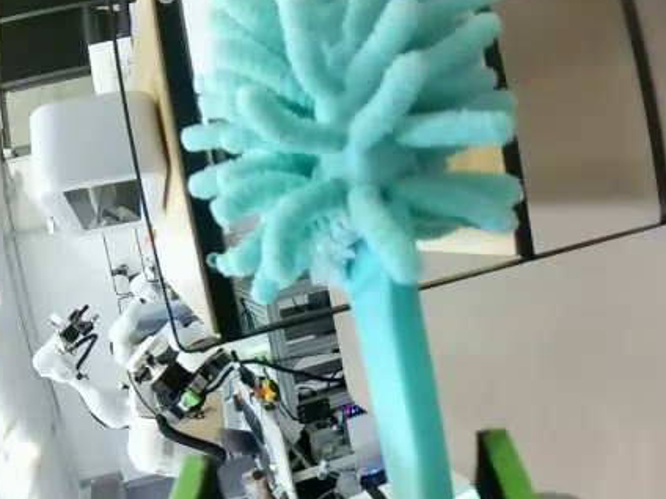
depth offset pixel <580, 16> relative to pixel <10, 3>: -4811 millimetres
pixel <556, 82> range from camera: 466 millimetres
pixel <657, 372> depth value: 416 millimetres
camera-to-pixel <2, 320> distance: 4690 millimetres
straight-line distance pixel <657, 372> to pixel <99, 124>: 451 millimetres
